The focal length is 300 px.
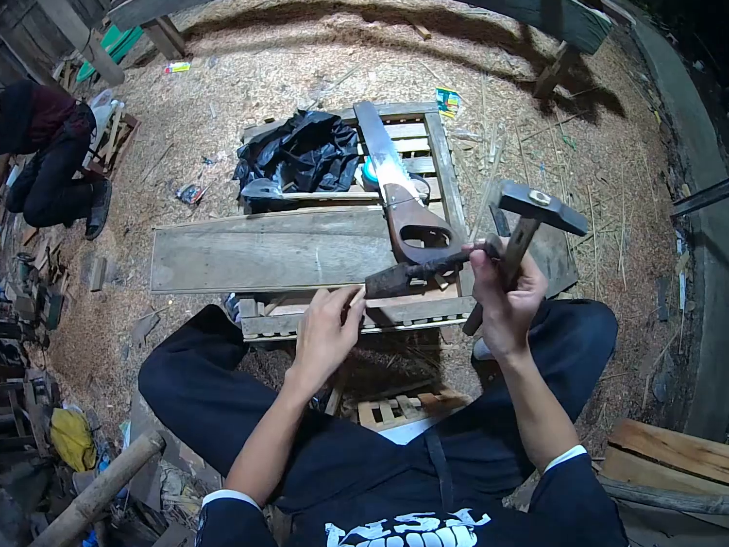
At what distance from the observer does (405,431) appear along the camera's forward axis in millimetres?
508

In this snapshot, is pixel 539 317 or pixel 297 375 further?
pixel 539 317

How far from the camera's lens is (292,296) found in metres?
0.499

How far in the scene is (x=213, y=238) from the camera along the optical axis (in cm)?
47.0

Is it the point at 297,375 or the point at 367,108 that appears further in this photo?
the point at 367,108

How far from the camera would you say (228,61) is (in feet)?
3.391

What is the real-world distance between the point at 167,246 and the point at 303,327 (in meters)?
0.318

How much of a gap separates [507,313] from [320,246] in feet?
1.004

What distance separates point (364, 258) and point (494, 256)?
0.837ft

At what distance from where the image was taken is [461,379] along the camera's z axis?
813 millimetres

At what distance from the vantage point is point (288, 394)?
351 millimetres

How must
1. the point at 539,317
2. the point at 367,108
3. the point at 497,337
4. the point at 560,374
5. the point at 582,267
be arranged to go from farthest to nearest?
the point at 582,267 → the point at 367,108 → the point at 539,317 → the point at 560,374 → the point at 497,337

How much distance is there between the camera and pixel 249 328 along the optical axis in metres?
0.470

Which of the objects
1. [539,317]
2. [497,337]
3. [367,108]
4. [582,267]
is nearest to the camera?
[497,337]

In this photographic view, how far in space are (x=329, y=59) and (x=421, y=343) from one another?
111.7 centimetres

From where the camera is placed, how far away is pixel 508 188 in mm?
181

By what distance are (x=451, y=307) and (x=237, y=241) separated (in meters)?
0.367

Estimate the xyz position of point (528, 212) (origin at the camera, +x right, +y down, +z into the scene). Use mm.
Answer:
(112, -43, 180)

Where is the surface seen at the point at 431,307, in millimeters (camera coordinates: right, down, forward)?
(105, 53, 461)

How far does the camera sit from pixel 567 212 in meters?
0.171

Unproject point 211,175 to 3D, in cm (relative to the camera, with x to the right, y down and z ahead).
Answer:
(-54.5, -35.0, 92.5)

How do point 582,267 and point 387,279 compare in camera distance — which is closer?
point 387,279

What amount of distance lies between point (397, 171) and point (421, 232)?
4.34 inches
